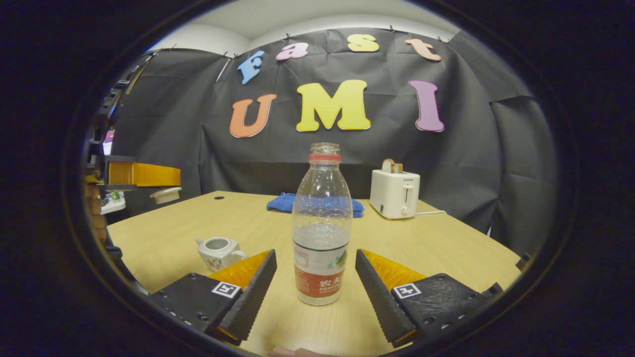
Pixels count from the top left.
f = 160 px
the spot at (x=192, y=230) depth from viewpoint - 0.351 metres
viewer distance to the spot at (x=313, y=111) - 0.700 metres
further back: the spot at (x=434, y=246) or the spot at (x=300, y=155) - the spot at (x=300, y=155)
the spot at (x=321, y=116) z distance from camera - 0.689 metres
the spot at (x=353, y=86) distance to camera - 0.624 metres
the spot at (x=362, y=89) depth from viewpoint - 0.613 metres
